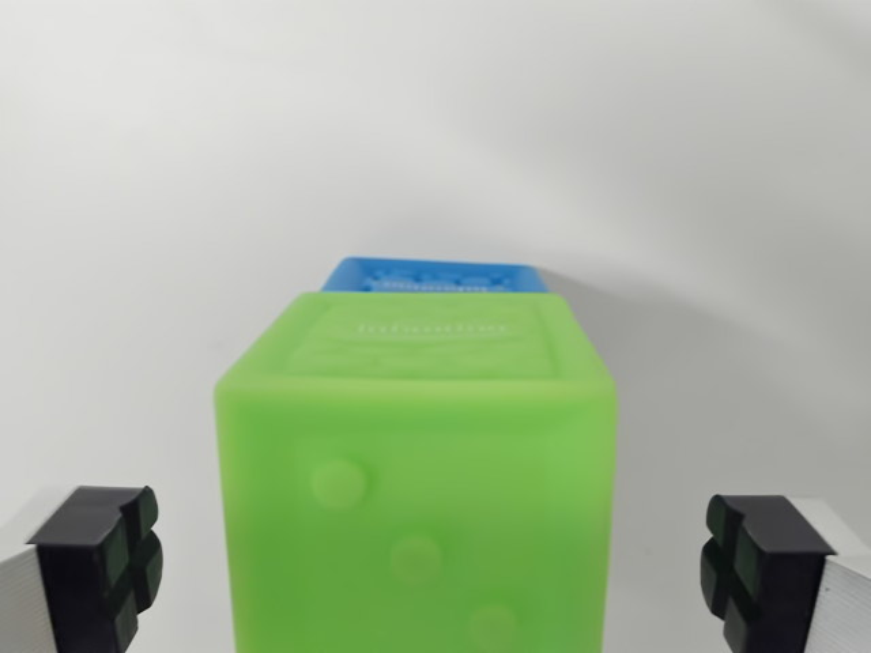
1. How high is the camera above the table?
About 7.3 inches.
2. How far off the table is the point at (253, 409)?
About 4.1 inches.
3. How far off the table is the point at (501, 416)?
About 4.0 inches.
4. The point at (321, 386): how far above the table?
About 4.0 inches.
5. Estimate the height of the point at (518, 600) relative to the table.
About 4.0 inches.
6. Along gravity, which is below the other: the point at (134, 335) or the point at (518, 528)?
The point at (134, 335).
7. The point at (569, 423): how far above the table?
About 4.0 inches.
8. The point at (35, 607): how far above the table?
About 4.4 inches.
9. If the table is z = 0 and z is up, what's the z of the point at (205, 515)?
About 0.0 inches.
